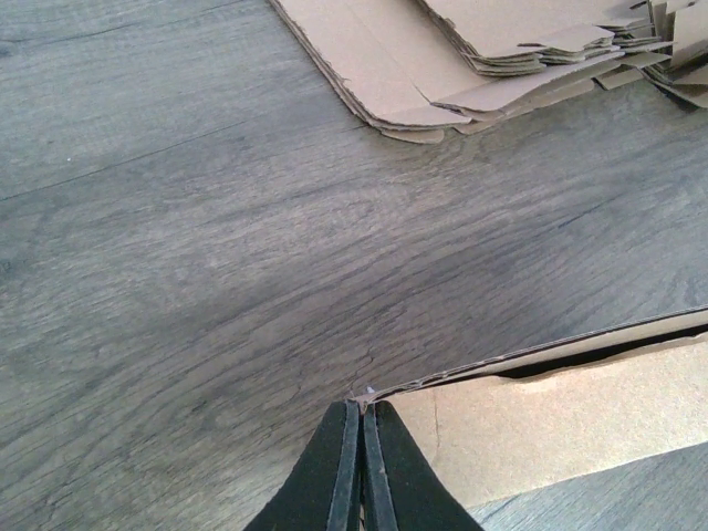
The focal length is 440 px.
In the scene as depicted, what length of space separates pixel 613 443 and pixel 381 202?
22.0 cm

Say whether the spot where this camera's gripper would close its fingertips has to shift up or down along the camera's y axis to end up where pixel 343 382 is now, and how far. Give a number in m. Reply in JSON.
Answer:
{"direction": "down", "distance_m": 0.029}

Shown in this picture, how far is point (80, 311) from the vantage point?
241 mm

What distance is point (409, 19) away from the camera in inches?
15.58

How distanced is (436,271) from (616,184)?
18.6 cm

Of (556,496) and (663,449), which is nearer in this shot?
(663,449)

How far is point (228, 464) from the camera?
0.217 meters

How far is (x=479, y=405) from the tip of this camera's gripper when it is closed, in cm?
3.5

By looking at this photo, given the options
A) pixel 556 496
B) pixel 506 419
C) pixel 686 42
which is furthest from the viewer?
pixel 686 42

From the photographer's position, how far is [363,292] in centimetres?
27.3

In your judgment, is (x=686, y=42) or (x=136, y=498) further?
(x=686, y=42)

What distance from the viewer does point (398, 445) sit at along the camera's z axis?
71 mm

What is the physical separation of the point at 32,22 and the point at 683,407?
0.475 meters

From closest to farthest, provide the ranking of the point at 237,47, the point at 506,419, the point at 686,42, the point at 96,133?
the point at 506,419 → the point at 96,133 → the point at 237,47 → the point at 686,42

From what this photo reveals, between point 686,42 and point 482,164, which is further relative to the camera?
point 686,42

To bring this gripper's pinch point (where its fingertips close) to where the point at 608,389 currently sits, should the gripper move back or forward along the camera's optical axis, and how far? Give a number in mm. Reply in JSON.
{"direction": "forward", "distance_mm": 25}

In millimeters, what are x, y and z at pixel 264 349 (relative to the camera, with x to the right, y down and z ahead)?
(-53, 45, 247)

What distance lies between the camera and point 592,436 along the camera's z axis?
0.115 meters

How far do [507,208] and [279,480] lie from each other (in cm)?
23.8

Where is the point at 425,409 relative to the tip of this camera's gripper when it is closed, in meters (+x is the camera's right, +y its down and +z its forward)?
(0.016, 0.001, 0.014)

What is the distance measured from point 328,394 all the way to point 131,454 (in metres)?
0.102

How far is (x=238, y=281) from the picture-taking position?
26.4 cm

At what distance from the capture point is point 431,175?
1.070 feet

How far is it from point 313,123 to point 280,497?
1.021 ft

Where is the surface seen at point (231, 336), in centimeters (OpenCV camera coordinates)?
(-7.2, 3.9, 24.8)

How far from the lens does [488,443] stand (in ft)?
0.360

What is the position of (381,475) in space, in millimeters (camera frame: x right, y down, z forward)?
(3, 31, 65)
